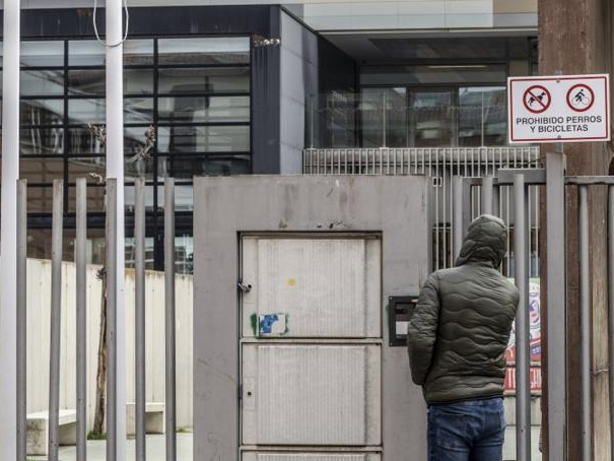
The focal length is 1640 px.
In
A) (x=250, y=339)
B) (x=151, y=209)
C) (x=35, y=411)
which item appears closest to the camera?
(x=250, y=339)

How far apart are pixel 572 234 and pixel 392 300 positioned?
1.42 meters

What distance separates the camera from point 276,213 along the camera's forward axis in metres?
8.44

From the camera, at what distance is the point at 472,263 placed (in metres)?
7.88

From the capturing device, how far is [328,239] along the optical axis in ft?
27.8

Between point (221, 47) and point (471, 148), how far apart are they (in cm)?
667

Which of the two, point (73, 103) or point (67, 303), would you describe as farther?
point (73, 103)

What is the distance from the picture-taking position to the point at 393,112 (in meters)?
40.2

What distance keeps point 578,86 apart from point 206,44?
105 ft

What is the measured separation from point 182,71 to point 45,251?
5661 millimetres

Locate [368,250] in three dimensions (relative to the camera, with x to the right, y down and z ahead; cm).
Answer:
(32, 10, 844)

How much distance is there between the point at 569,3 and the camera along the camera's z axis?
9.72 metres

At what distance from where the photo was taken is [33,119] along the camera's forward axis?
40254mm

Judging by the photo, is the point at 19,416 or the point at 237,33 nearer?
the point at 19,416

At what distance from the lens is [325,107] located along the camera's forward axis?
138 feet

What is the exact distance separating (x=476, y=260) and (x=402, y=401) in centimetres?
96

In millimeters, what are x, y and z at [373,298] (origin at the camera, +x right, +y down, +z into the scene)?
(344, 346, 8432)

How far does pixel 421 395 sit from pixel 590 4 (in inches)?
111

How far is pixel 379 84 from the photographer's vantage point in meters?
47.8

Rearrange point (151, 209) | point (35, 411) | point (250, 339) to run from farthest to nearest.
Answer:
point (151, 209)
point (35, 411)
point (250, 339)

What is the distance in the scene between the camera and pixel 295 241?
27.8 ft

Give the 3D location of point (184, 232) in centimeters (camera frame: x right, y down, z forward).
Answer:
(-305, 4, 4070)

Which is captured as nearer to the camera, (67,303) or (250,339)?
(250,339)
